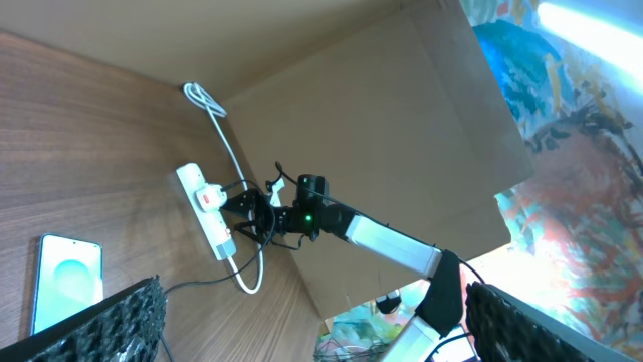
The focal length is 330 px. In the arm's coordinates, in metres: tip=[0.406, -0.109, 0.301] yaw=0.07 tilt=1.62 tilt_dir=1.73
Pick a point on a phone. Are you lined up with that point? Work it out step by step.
Phone: at (70, 259)
Going straight down, the gripper lands: below the picture
Gap right in the picture ≈ -0.005 m
Gap up in the picture ≈ 0.226 m
Picture right, in the arm's axes = (cos(yaw), sin(yaw)) = (cos(0.07), sin(0.07)) = (0.998, 0.070)
Picture up, in the arm's axes = (-sin(yaw), cos(yaw)) = (-0.070, 0.998)
Move = gap right × picture right + gap up × picture up = -0.005 × (0.998, 0.070) + 0.226 × (-0.070, 0.998) = (-0.021, 0.225) m
New position = tip + move = (0.406, -0.109) + (-0.021, 0.225) = (0.385, 0.116) m
Length of the move = √((-0.021)² + 0.225²) = 0.226 m
Lined up (within 0.02 m)? 0.226 ≥ 0.02, so no
